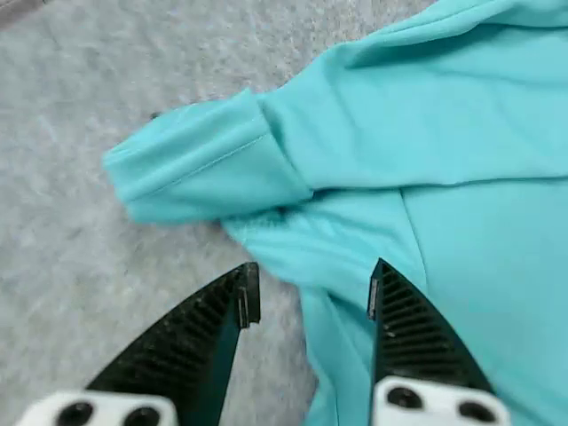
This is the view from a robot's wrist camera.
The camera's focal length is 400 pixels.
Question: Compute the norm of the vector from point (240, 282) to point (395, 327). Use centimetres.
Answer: 4.6

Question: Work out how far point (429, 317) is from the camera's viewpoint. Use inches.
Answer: 4.0

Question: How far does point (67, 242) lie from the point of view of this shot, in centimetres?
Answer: 20.0

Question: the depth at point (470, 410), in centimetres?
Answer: 7.2

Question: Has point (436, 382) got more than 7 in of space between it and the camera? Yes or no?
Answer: No.

